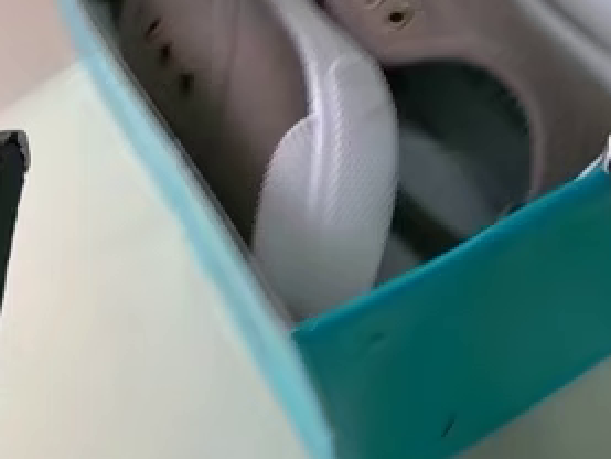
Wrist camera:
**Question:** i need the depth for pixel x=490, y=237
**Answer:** 16.2 cm.

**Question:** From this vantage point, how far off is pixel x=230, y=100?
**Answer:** 24.4 cm.

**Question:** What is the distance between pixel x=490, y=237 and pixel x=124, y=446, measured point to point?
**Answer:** 12.5 cm.

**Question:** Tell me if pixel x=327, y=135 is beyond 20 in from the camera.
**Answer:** No.

